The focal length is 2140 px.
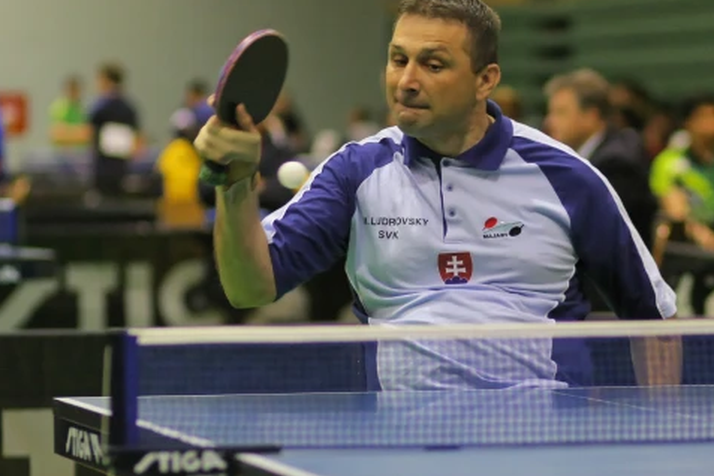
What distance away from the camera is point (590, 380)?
4.24 metres

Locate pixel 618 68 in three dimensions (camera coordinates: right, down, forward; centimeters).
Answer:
(288, -187, 2350)

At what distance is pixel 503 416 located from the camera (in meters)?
3.51

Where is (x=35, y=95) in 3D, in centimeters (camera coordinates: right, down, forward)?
(-415, -184, 2777)

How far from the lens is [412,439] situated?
10.9 feet

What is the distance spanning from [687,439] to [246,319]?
31.8ft

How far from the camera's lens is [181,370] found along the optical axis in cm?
496

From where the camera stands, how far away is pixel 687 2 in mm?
21963

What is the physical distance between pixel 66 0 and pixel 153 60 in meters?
1.37

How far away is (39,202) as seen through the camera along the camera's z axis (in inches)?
802

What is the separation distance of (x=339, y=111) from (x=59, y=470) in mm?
23049

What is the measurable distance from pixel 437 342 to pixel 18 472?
103 inches

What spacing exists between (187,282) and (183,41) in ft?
50.5

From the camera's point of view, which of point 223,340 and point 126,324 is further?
point 126,324

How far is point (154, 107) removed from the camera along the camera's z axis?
28388 mm

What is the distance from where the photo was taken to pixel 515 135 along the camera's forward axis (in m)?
4.20

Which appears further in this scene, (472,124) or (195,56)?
(195,56)

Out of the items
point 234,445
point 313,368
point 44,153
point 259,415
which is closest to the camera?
point 234,445

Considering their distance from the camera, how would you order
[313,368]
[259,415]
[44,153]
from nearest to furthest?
[259,415] < [313,368] < [44,153]

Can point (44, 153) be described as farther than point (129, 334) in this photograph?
Yes

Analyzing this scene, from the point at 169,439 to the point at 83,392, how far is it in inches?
127

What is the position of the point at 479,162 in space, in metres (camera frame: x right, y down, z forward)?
(0.24, -0.15, 4.12)

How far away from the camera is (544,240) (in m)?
4.07
